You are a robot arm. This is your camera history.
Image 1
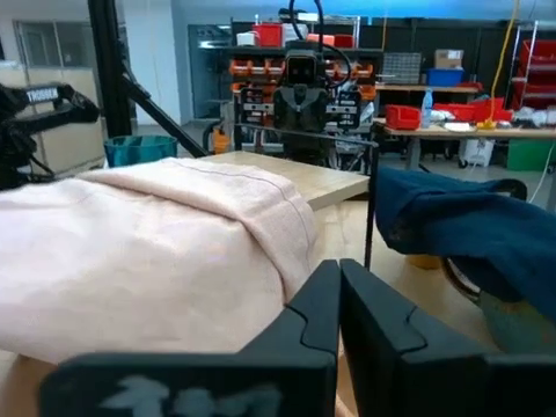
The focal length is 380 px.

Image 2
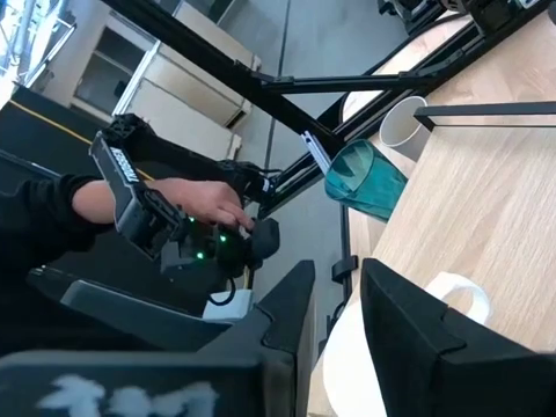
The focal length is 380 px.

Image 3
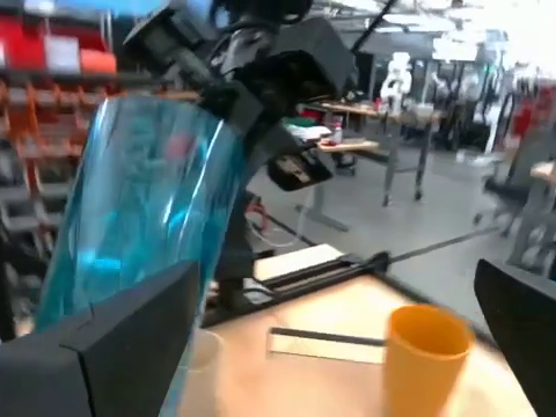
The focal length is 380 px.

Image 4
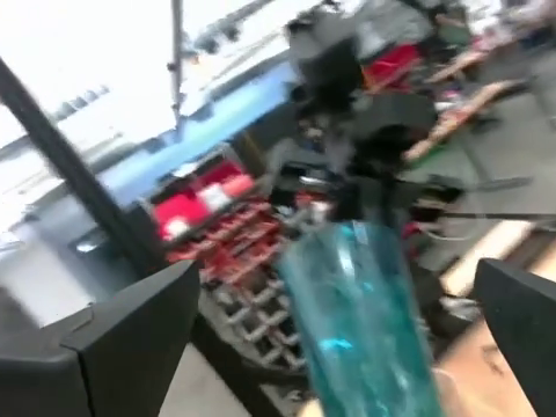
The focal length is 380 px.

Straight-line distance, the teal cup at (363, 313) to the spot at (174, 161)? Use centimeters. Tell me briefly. About 446.0cm apart.
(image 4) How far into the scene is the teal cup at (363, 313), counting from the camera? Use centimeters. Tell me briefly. Somewhere near 22.0cm.
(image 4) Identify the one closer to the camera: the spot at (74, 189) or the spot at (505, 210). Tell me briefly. Going with the spot at (74, 189).
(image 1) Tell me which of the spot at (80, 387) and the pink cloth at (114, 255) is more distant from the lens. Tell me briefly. It's the pink cloth at (114, 255).
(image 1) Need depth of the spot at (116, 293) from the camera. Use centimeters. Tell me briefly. I'd say 18.4cm.
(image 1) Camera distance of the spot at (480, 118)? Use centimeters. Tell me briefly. Estimated at 241.7cm.
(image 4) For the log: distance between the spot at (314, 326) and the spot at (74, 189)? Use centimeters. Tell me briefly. Best guess: 45.0cm.
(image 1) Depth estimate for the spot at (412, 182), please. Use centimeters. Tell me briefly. I'd estimate 42.9cm.
